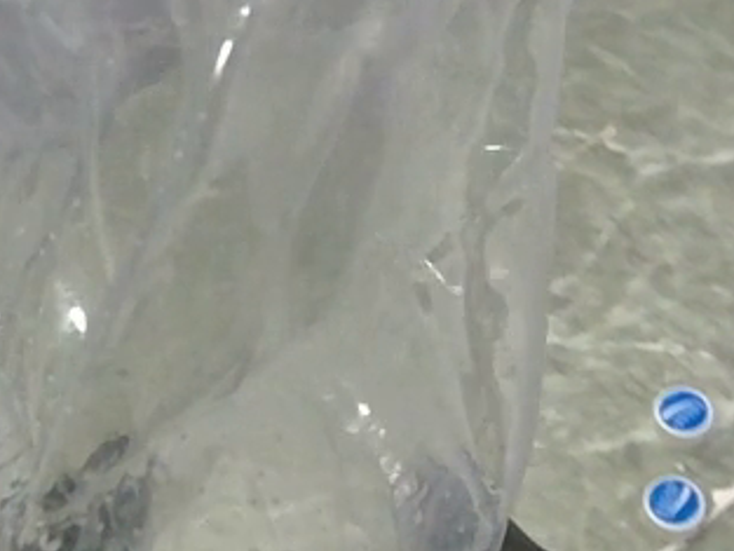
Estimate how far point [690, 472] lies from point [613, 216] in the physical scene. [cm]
17 cm.

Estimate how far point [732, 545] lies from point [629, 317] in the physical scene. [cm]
14 cm.

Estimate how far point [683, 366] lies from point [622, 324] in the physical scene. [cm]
4 cm.

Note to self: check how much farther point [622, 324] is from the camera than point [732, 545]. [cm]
8 cm.

